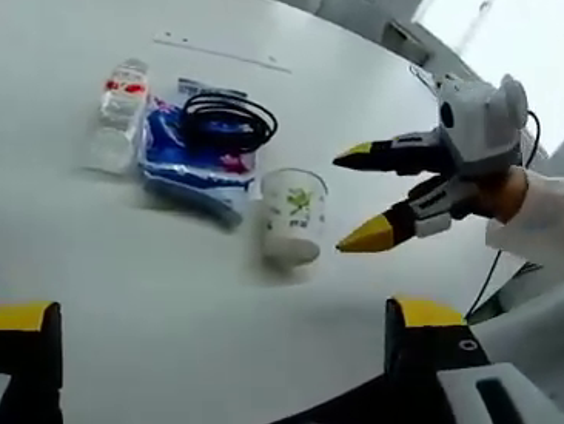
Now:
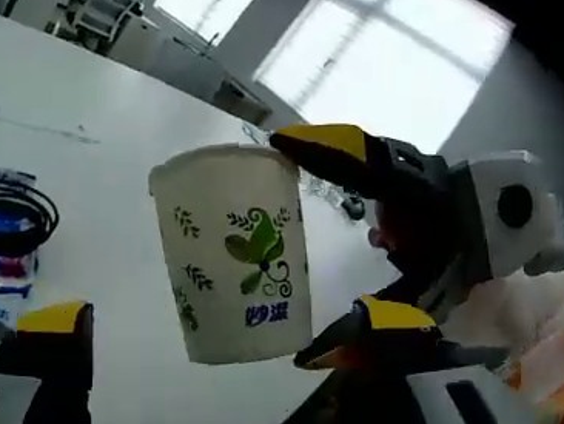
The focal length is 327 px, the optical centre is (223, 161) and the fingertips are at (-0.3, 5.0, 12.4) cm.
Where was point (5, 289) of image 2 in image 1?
[230, 182]
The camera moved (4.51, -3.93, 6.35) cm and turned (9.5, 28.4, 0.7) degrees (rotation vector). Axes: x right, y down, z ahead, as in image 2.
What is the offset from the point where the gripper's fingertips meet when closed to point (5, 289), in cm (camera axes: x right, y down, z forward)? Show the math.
Same point in image 1: (230, 182)
Lens distortion: too large to triangulate
Estimated depth ≈ 23.1 cm
Right of the camera ≈ -19.9 cm
Down from the camera ≈ 11.6 cm
From the fingertips = (right, down, depth) - fingertips = (-19.9, 11.6, 23.1) - (-0.3, 5.0, 12.4) = (-19.6, 6.6, 10.7) cm
Between the fingers? no
